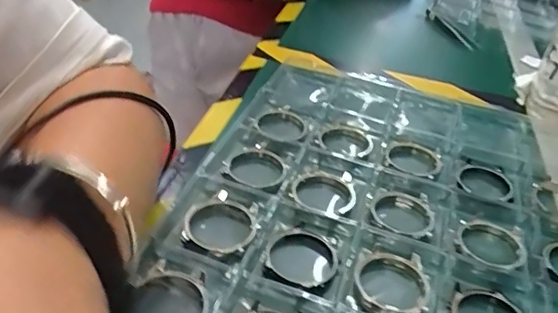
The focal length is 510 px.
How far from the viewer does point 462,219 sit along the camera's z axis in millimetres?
375

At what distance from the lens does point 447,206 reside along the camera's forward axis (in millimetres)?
390

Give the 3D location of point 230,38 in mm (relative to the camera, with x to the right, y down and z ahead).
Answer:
(-82, -200, 865)

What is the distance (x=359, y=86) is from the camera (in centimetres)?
52.1

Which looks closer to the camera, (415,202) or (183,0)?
(415,202)

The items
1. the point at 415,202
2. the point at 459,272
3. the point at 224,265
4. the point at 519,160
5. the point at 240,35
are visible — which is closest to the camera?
the point at 224,265

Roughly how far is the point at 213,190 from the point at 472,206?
0.198 m

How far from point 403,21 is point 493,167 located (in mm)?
534

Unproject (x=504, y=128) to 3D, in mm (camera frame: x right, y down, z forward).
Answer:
(218, -27, 494)

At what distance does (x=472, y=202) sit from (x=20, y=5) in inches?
12.95

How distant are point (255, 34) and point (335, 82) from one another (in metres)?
0.367

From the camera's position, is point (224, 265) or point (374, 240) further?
point (374, 240)

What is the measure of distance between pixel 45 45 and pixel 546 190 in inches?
15.40

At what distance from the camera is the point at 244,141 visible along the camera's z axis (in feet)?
1.378

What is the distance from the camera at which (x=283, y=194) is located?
0.367m

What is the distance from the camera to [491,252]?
1.155 feet

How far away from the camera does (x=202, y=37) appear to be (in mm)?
870

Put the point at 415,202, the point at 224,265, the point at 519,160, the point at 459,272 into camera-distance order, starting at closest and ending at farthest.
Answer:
1. the point at 224,265
2. the point at 459,272
3. the point at 415,202
4. the point at 519,160

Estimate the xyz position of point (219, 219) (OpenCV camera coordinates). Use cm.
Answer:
(-4.1, 4.3, 35.1)

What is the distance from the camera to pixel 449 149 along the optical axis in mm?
446

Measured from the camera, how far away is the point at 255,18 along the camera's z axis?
2.715ft

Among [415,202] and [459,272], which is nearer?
[459,272]

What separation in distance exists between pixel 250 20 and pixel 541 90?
0.479 meters
